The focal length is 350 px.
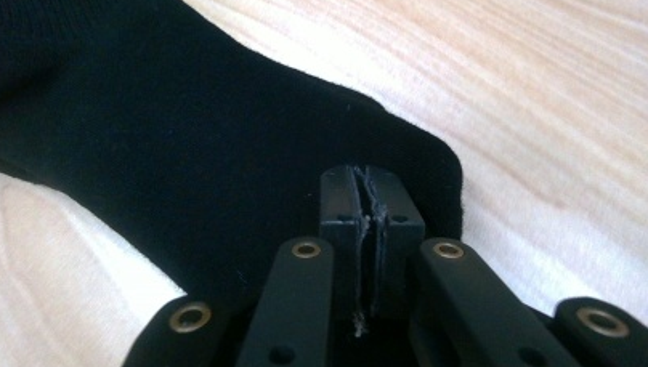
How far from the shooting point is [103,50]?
130 mm

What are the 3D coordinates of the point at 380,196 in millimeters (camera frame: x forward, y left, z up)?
(86, -14, -3)

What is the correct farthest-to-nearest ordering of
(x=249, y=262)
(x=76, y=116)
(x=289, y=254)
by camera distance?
(x=76, y=116), (x=249, y=262), (x=289, y=254)

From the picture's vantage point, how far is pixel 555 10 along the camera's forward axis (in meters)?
0.139

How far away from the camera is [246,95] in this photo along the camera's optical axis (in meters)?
0.116

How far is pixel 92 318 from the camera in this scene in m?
0.111

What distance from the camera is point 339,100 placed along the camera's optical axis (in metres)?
0.109

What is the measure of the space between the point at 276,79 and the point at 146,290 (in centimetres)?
8.1

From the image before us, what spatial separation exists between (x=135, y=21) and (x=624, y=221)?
0.615 feet

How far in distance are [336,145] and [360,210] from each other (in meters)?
0.030

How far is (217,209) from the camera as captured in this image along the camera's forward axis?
100 millimetres

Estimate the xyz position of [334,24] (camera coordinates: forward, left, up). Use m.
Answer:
(0.144, -0.004, 0.066)

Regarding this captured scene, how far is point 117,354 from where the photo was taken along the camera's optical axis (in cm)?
10.7

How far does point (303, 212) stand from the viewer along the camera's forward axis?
0.099 m

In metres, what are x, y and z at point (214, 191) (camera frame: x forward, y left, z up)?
(0.102, 0.032, -0.002)

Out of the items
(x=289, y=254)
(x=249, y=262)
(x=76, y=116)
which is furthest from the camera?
(x=76, y=116)

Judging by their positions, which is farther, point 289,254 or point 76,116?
point 76,116

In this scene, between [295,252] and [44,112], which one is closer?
[295,252]

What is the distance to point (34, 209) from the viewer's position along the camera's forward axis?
125mm

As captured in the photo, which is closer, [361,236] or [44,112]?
[361,236]

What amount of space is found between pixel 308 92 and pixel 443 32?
0.066m

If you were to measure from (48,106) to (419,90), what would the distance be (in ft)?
0.440

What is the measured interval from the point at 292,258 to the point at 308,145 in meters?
0.045
